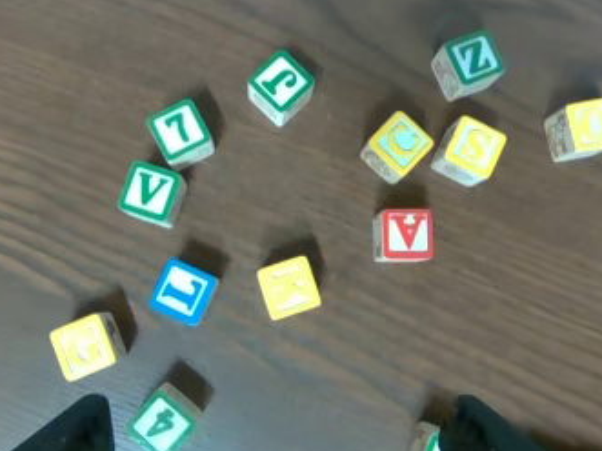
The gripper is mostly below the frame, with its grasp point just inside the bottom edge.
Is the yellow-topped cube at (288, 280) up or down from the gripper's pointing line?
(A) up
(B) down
(B) down
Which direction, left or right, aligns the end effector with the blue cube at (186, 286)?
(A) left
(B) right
(A) left
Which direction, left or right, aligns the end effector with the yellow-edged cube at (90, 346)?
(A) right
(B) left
(B) left
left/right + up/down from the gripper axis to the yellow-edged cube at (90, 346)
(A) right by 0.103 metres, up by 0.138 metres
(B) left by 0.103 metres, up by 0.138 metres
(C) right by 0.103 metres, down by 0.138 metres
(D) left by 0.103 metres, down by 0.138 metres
(D) left by 0.103 metres, down by 0.138 metres
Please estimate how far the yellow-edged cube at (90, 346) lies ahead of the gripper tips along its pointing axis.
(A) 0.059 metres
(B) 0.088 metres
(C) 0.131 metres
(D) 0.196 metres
(D) 0.196 metres
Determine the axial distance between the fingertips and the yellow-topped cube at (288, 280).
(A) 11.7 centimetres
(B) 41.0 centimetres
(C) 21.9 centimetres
(C) 21.9 centimetres
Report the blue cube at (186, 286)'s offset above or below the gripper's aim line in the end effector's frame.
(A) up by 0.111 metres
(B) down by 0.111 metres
(B) down by 0.111 metres
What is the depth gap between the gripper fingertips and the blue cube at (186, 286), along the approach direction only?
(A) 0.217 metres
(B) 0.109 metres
(A) 0.217 metres
